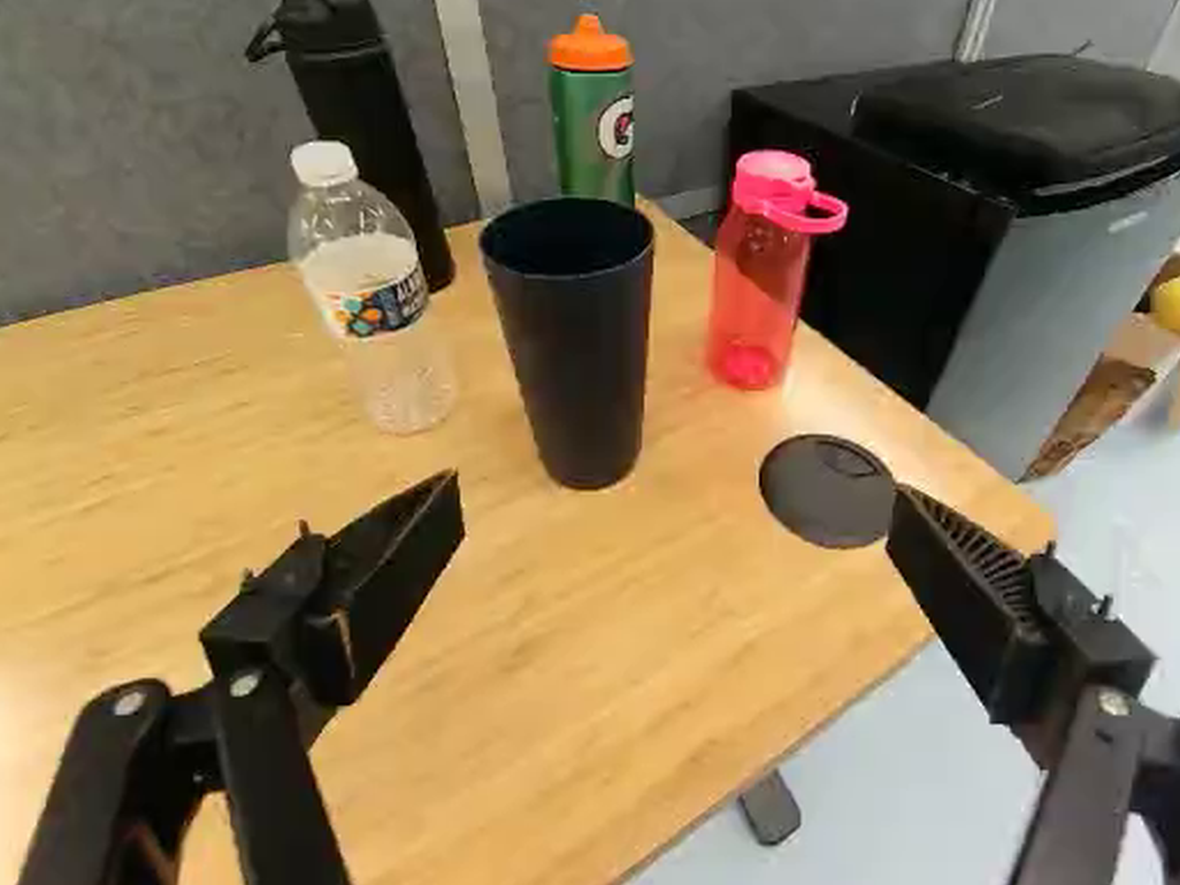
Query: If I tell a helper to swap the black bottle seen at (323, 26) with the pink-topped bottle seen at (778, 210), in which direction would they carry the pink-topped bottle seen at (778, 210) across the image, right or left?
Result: Left.
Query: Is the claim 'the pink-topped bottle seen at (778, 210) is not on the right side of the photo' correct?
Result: No.
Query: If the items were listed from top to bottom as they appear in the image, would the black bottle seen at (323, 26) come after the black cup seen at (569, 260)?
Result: No.
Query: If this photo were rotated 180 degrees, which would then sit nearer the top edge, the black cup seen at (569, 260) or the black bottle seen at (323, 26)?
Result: The black cup.
